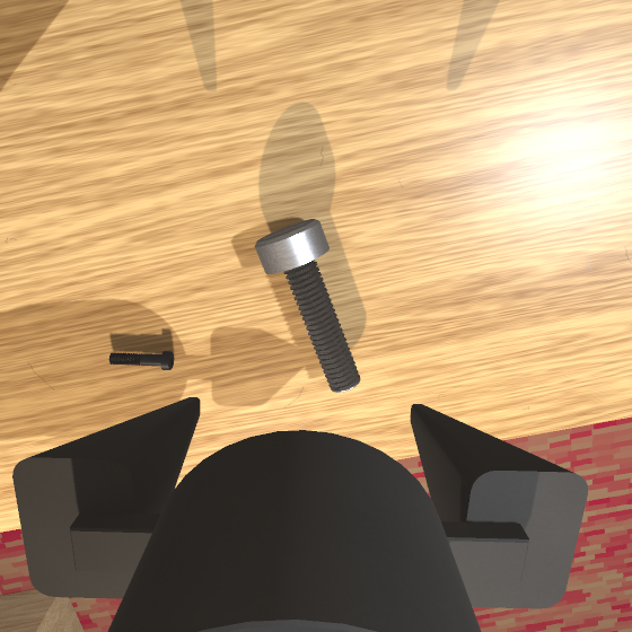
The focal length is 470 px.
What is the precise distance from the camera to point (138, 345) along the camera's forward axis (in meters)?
0.23

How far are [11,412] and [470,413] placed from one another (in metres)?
0.24

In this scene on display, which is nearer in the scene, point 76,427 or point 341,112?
point 341,112

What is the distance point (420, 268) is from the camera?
0.23 m

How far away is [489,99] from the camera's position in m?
0.21

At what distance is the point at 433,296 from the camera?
23.2 cm

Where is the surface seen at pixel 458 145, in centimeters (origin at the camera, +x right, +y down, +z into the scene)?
(6.4, -7.6, 21.1)

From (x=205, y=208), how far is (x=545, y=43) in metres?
0.16

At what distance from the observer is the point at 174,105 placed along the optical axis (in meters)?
0.20

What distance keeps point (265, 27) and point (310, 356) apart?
14.7 cm

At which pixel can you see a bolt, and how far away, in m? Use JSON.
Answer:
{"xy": [310, 296], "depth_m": 0.208}

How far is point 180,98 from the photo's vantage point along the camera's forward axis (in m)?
0.20

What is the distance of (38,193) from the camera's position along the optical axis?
21.2 centimetres

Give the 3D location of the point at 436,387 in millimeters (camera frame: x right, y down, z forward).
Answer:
(63, 37, 246)

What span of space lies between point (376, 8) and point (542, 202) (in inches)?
4.40

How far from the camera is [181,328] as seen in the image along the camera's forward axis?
233 millimetres

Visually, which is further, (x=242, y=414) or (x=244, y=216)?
(x=242, y=414)
